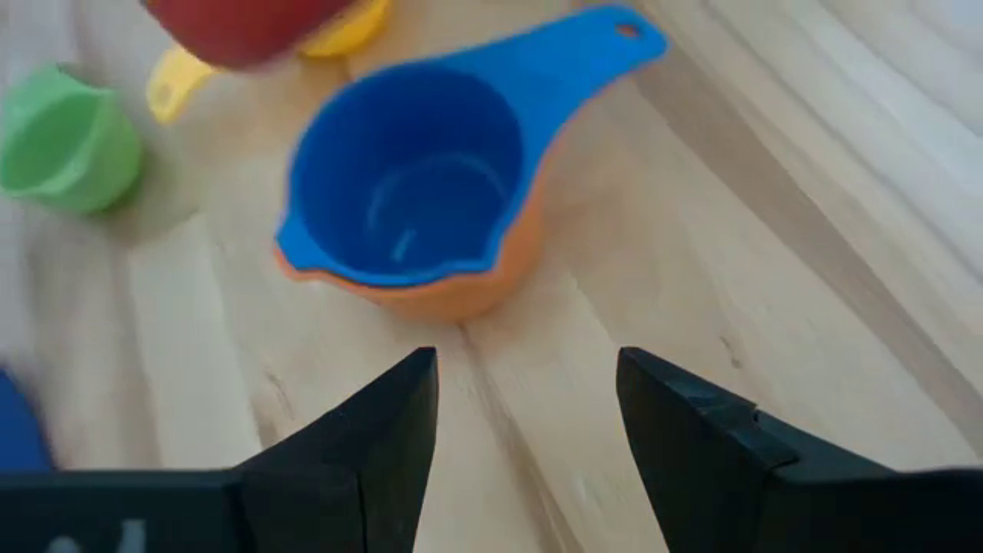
Input: Break down the path from the hand to the blue cup at (x=407, y=192) into its three gripper-frame parts. I need it in inches.
Output: left by 1.8in, up by 0.6in and forward by 4.6in
Input: Is the orange cup at (x=461, y=284) inside 1in of the manipulator's finger tips?
Output: no
